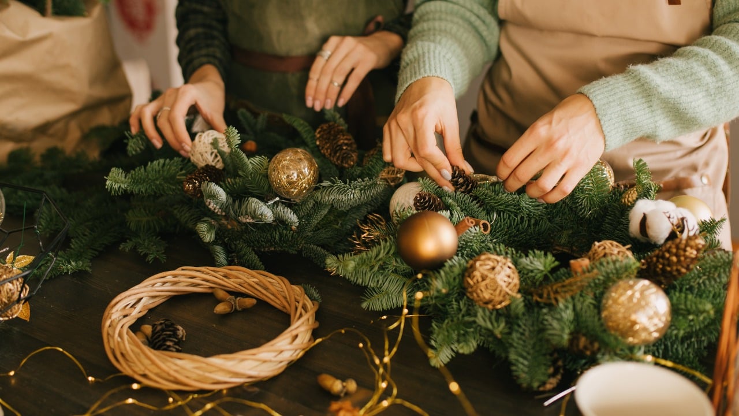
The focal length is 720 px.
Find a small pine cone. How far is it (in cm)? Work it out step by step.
Pixel: (672, 260)
Edges: (644, 278), (704, 240)
Span in the image = √((704 - 644)² + (278 - 240)²) = 71 px
True span ≈ 7.2 cm
Depth = focal length × true span / span in the image = 720 × 7.2 / 71 = 73.0 cm
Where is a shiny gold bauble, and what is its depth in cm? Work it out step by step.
Pixel: (636, 311)
Edges: (603, 296), (669, 326)
Span in the image = √((669 - 603)² + (326 - 296)²) = 72 px
True span ≈ 6.7 cm
Depth = focal length × true span / span in the image = 720 × 6.7 / 72 = 67.0 cm
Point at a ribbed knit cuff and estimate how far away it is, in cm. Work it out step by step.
Pixel: (619, 108)
Edges: (602, 78), (635, 139)
Span in the image = √((635 - 602)² + (139 - 78)²) = 69 px
True span ≈ 8.2 cm
Depth = focal length × true span / span in the image = 720 × 8.2 / 69 = 85.6 cm
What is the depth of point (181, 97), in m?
1.046
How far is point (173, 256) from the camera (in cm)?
95.5
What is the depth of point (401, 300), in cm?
80.8
